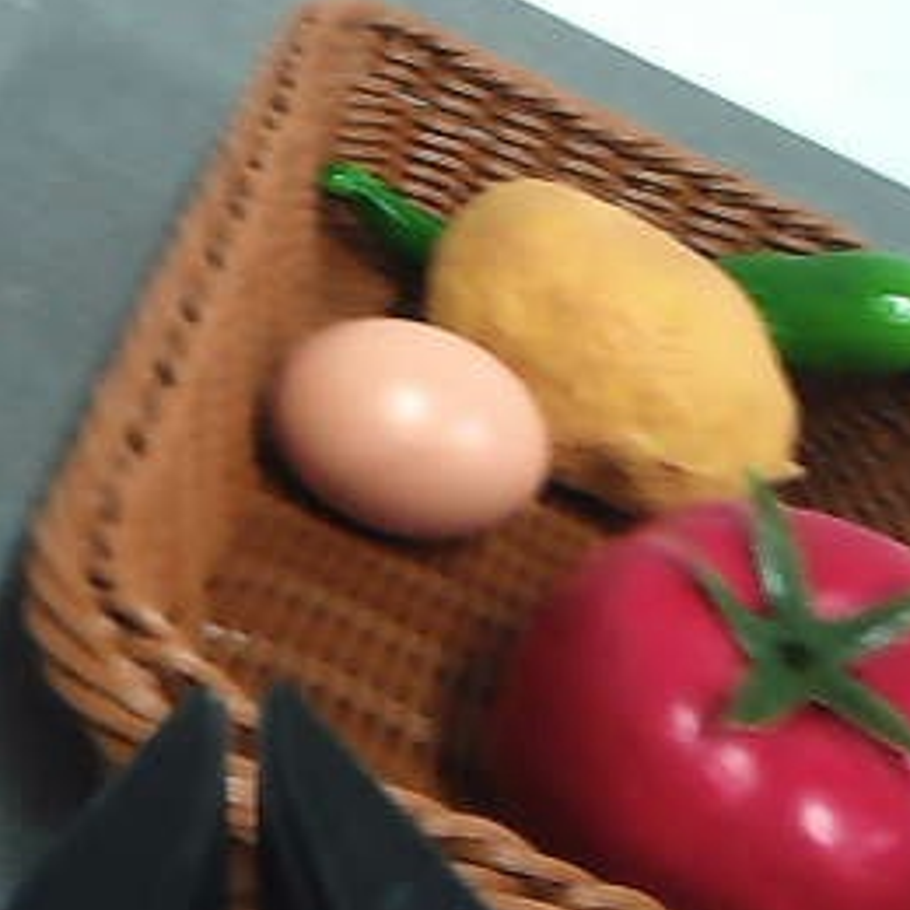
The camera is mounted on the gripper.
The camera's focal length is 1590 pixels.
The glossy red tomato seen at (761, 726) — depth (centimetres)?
23.4 centimetres

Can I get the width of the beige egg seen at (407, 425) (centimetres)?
5.8 centimetres

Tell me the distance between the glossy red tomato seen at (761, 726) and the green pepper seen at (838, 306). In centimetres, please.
19.2 centimetres

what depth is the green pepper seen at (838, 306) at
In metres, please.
0.398 metres

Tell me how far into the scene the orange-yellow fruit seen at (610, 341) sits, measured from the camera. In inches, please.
13.6 inches

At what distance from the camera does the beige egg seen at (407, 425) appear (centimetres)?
31.1 centimetres

